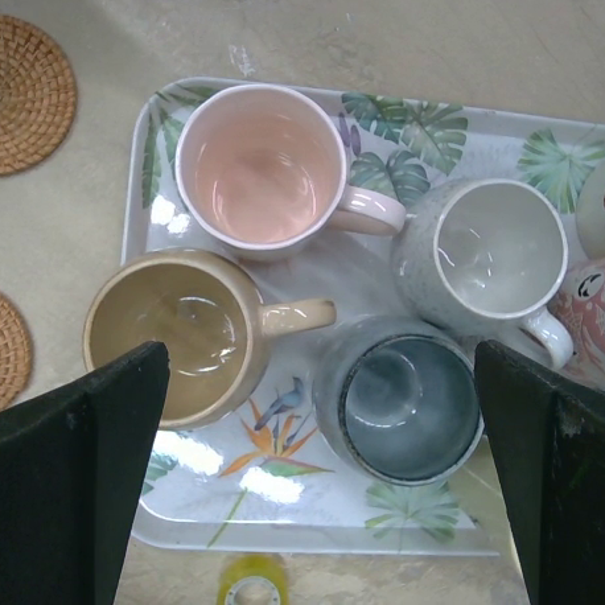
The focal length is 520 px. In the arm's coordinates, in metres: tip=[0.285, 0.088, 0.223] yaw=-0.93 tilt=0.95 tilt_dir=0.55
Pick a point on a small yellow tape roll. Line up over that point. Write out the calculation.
Small yellow tape roll: at (255, 571)
Spot straight below the gripper: (294, 338)
Gap right in the picture ≈ -0.022 m
Gap up in the picture ≈ -0.156 m
Picture right, in the arm's axes = (cos(yaw), sin(yaw)) = (cos(-0.93), sin(-0.93)) = (0.598, -0.802)
Picture up, in the arm's axes = (-sin(yaw), cos(yaw)) = (0.802, 0.598)
Move = gap right * picture right + gap up * picture up = -0.022 * (0.598, -0.802) + (-0.156) * (0.802, 0.598) = (-0.138, -0.076) m
New position = tip + move = (0.285, 0.088) + (-0.138, -0.076) = (0.147, 0.012) m
Length of the move = sqrt((-0.138)^2 + (-0.076)^2) = 0.158 m
Lined up already (within 0.02 m)? 0.158 >= 0.02, so no
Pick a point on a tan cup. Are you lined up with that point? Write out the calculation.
Tan cup: at (181, 297)
Spot straight below the gripper: (294, 338)
Gap right in the picture ≈ -0.067 m
Gap up in the picture ≈ 0.024 m
Picture right, in the arm's axes = (cos(yaw), sin(yaw)) = (cos(-0.93), sin(-0.93)) = (0.598, -0.802)
Picture up, in the arm's axes = (-sin(yaw), cos(yaw)) = (0.802, 0.598)
Move = gap right * picture right + gap up * picture up = -0.067 * (0.598, -0.802) + 0.024 * (0.802, 0.598) = (-0.021, 0.068) m
New position = tip + move = (0.285, 0.088) + (-0.021, 0.068) = (0.264, 0.156) m
Length of the move = sqrt((-0.021)^2 + 0.068^2) = 0.071 m
Lined up (within 0.02 m)? 0.071 >= 0.02, so no
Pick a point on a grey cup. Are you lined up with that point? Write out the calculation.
Grey cup: at (392, 383)
Spot straight below the gripper: (294, 338)
Gap right in the picture ≈ 0.070 m
Gap up in the picture ≈ -0.033 m
Picture right, in the arm's axes = (cos(yaw), sin(yaw)) = (cos(-0.93), sin(-0.93)) = (0.598, -0.802)
Picture up, in the arm's axes = (-sin(yaw), cos(yaw)) = (0.802, 0.598)
Move = gap right * picture right + gap up * picture up = 0.070 * (0.598, -0.802) + (-0.033) * (0.802, 0.598) = (0.015, -0.076) m
New position = tip + move = (0.285, 0.088) + (0.015, -0.076) = (0.300, 0.012) m
Length of the move = sqrt(0.015^2 + (-0.076)^2) = 0.077 m
Lined up (within 0.02 m)? 0.077 >= 0.02, so no
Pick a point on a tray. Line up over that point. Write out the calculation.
Tray: at (229, 486)
Spot straight below the gripper: (294, 338)
Gap right in the picture ≈ -0.040 m
Gap up in the picture ≈ -0.102 m
Picture right, in the arm's axes = (cos(yaw), sin(yaw)) = (cos(-0.93), sin(-0.93)) = (0.598, -0.802)
Picture up, in the arm's axes = (-sin(yaw), cos(yaw)) = (0.802, 0.598)
Move = gap right * picture right + gap up * picture up = -0.040 * (0.598, -0.802) + (-0.102) * (0.802, 0.598) = (-0.106, -0.029) m
New position = tip + move = (0.285, 0.088) + (-0.106, -0.029) = (0.179, 0.059) m
Length of the move = sqrt((-0.106)^2 + (-0.029)^2) = 0.110 m
Lined up already (within 0.02 m)? 0.110 >= 0.02, so no
